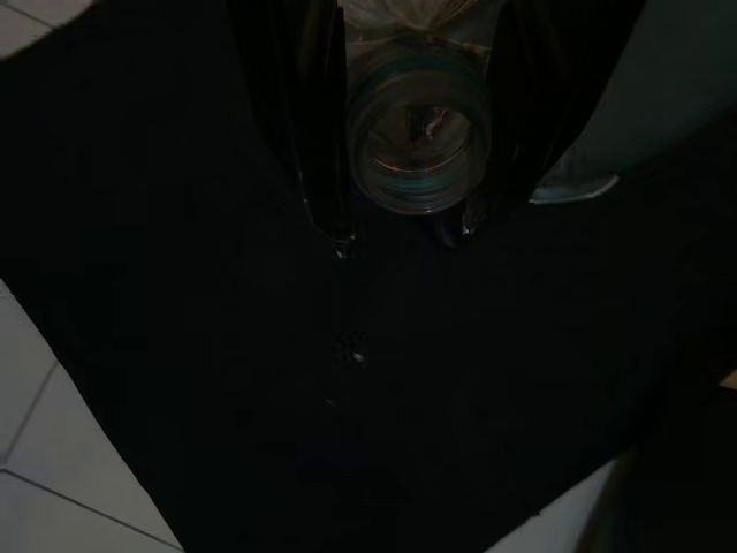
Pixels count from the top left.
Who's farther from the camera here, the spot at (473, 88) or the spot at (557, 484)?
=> The spot at (557, 484).
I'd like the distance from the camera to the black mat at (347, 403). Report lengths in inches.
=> 25.7 in.
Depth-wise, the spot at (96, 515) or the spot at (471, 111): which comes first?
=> The spot at (471, 111).
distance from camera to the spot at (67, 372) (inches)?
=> 24.4 in.
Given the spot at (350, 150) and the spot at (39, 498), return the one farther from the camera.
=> The spot at (39, 498).
